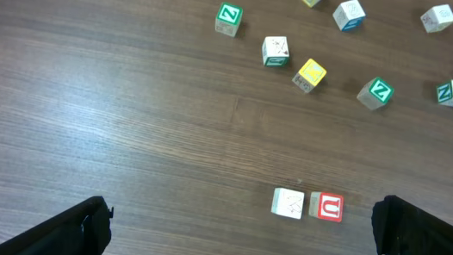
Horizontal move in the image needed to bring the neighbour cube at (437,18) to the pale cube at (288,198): left.
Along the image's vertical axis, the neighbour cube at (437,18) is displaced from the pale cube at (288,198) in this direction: up.
